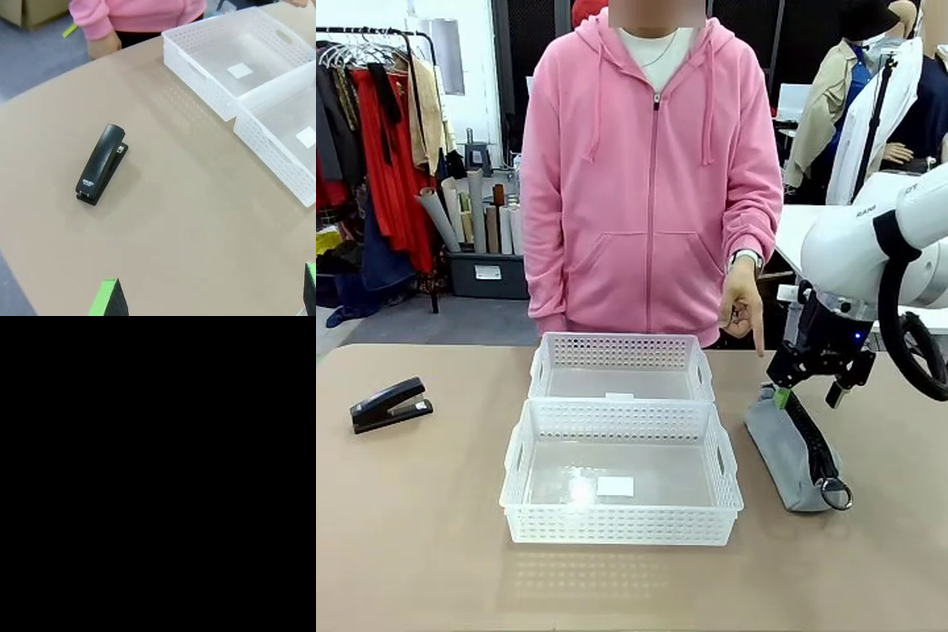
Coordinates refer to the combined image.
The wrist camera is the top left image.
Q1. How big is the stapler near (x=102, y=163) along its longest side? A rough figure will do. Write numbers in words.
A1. twelve centimetres

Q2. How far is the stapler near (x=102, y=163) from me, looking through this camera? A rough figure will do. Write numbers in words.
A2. forty-six centimetres

